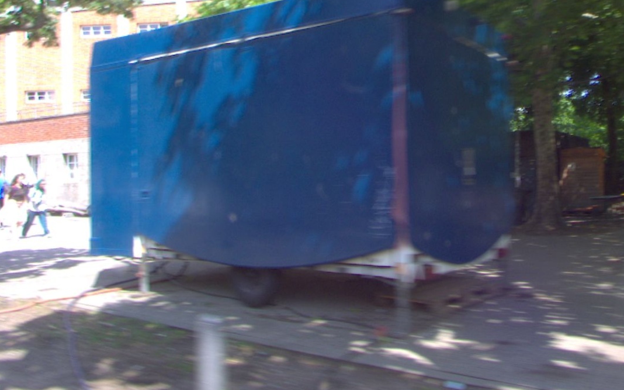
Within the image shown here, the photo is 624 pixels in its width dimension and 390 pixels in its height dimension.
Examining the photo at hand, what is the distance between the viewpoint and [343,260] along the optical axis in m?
5.18

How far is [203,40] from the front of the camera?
6403 millimetres

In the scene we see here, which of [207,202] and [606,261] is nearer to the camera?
[207,202]

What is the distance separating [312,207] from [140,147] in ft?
8.73

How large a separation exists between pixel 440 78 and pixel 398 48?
2.13ft

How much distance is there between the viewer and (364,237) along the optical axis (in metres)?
5.02

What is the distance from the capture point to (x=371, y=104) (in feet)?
16.3

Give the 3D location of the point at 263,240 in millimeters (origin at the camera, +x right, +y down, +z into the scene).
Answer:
(-461, 431, 5805)

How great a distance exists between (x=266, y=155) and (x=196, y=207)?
117 centimetres

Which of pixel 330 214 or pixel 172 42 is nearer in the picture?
pixel 330 214

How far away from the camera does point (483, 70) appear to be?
19.6 feet

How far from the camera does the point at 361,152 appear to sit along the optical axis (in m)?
5.04

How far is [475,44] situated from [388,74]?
5.27 ft

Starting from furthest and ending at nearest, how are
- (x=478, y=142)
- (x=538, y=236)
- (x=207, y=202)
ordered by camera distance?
(x=538, y=236)
(x=207, y=202)
(x=478, y=142)

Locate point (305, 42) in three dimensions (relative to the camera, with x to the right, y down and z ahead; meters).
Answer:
(-0.05, -1.37, 5.44)

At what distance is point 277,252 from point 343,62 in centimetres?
186

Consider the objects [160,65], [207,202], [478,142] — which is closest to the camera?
[478,142]

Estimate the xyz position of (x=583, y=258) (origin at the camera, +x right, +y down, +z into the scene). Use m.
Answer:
(4.34, 0.99, 8.68)

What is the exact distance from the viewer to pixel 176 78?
6658 mm

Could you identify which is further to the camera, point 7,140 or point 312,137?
point 7,140

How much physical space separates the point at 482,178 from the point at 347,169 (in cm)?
170

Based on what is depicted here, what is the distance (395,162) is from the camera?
15.8ft

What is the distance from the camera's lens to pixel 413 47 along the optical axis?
191 inches
